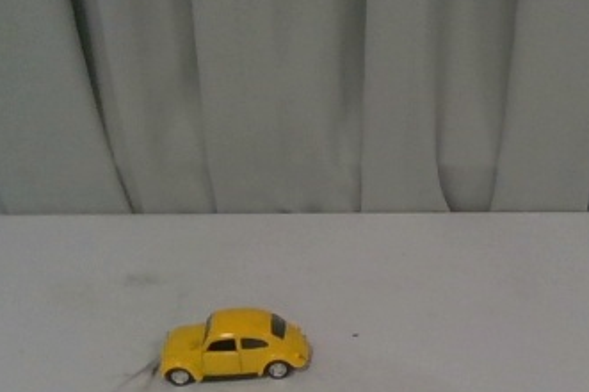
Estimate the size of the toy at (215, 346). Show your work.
Real size: about 9.4 cm
Edge pixels: (164, 350), (305, 340)
Size in pixels = sqrt((305 - 164)^2 + (350 - 340)^2) = 141 px
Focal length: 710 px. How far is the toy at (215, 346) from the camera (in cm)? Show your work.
Distance = focal length * real size / size in pixels = 710 * 9.4 / 141 = 47.3 cm
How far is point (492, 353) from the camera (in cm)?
51.7
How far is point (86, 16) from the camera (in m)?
0.59
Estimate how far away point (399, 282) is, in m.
0.59
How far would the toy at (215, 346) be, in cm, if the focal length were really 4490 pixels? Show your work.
Distance = focal length * real size / size in pixels = 4490 * 9.4 / 141 = 299.3 cm
